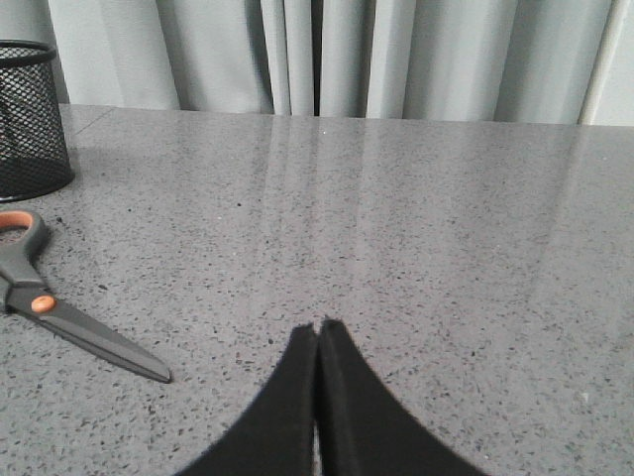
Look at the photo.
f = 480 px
distance from camera to the scissors near (69, 321), in centimeters? Round it. Use a full sentence.

The camera sees the scissors near (69, 321) at a depth of 23 centimeters.

In this picture, how far from the camera is the bin near (30, 119), in centimeters? Round it. Use a full sentence.

The photo places the bin near (30, 119) at a depth of 34 centimeters.

The point at (163, 321) further away than the point at (38, 118)?

Nope

Tell me how far into the scene the point at (166, 394) sits, measured from the camera. I need it in centimeters. Round it. Use a full sentence.

From where the picture was taken, the point at (166, 394) is about 20 centimeters away.

Range to the point at (148, 202), in centimeters? Round it. Use a full sentence.

Looking through the camera, the point at (148, 202) is about 36 centimeters away.

Of the two, the point at (481, 265) and the point at (619, 458), which is closest to the camera? Use a full sentence.

Of the point at (481, 265) and the point at (619, 458), the camera is closer to the point at (619, 458).

